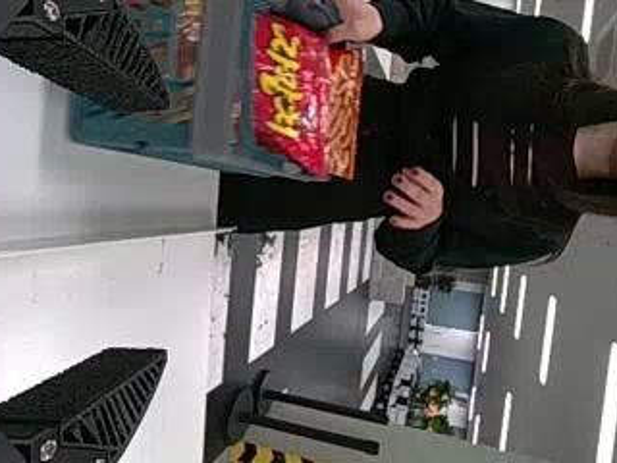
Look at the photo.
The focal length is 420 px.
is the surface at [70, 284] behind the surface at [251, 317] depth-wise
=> No.
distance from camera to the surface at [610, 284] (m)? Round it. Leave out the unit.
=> 3.9
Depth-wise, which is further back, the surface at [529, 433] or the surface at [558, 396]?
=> surface at [529, 433]
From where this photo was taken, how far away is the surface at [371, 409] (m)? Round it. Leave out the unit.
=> 8.6
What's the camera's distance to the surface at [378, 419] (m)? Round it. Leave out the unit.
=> 2.8
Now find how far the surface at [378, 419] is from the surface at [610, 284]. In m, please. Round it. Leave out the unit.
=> 2.8
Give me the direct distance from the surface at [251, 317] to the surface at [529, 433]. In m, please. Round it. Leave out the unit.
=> 5.7
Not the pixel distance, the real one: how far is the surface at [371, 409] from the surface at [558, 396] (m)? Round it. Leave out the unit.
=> 4.3
